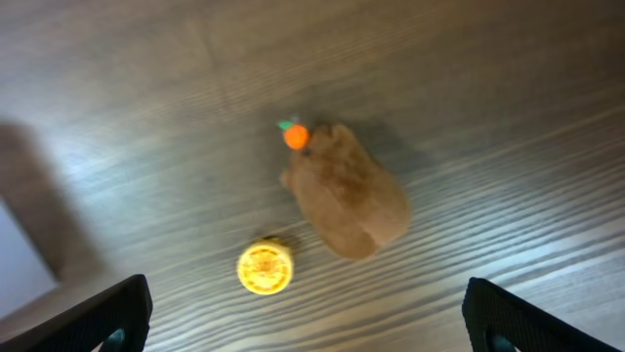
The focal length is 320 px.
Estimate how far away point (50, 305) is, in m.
0.335
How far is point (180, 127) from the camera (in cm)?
31.1
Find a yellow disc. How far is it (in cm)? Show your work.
Location: (266, 262)
Opposite edges: (237, 267), (292, 267)
Size in pixels = 292 − 237 = 55 px
Real size ≈ 5.2 cm
Depth = focal length × real size / size in pixels = 320 × 5.2 / 55 = 30.3 cm
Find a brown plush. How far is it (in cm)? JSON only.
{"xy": [350, 196], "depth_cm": 22.8}
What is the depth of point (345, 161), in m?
0.241
